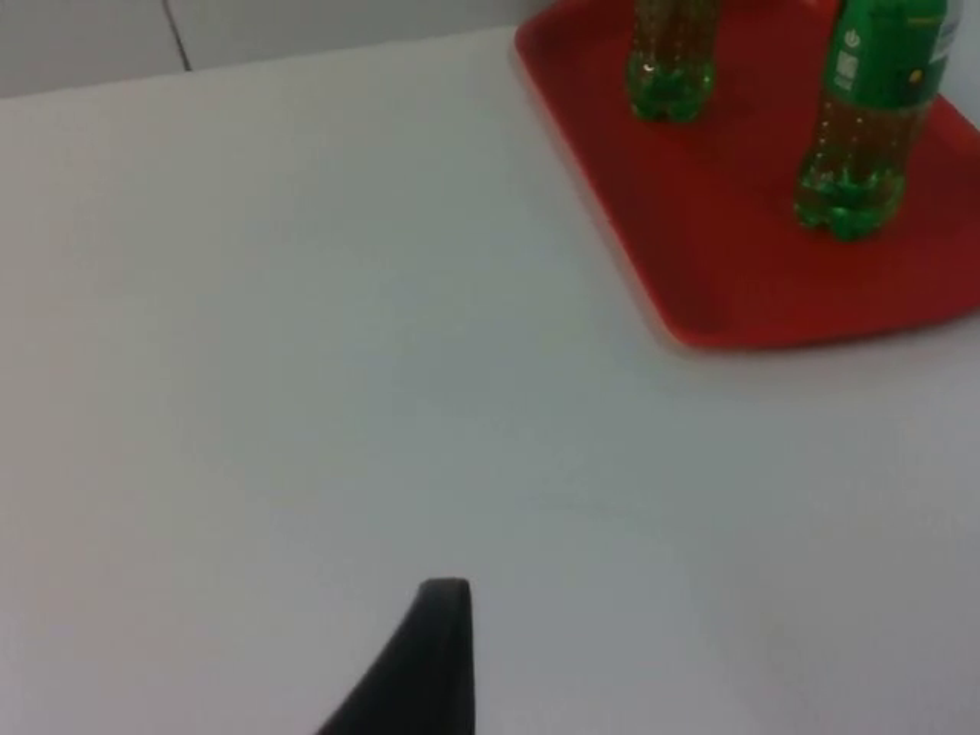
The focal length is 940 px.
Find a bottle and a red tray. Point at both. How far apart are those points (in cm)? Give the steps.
Bottle: pixel (890, 45), depth ~ 46.6 cm
Red tray: pixel (695, 195), depth ~ 59.4 cm
Gap across the image ~ 8.3 cm
Depth gap = 59.4 - 46.6 = 12.8 cm
Total distance = sqrt(gap across the image**2 + depth gap**2) = sqrt(8.3**2 + 12.8**2) = 15.3 cm
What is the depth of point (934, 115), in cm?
63.0
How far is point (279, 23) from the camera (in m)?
0.685
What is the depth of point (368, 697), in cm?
8.7
